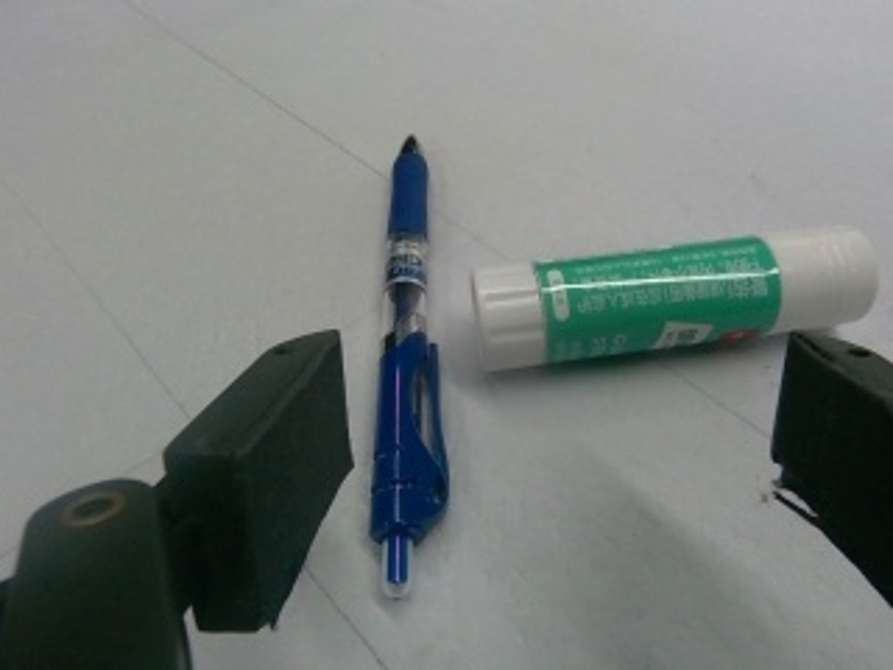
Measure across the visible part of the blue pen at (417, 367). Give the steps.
True span ~ 1.4 cm
Opposite edges: (380, 367), (439, 367)
Apparent span = 439 - 380 = 59 px
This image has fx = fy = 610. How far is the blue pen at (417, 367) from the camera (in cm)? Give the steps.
Depth = focal length * true span / apparent span = 610 * 1.4 / 59 = 14.5 cm
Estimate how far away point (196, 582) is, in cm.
6.7
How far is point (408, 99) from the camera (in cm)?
23.8
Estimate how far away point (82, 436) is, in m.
0.143
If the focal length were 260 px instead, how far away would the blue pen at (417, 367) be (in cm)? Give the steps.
Depth = focal length * true span / apparent span = 260 * 1.4 / 59 = 6.2 cm
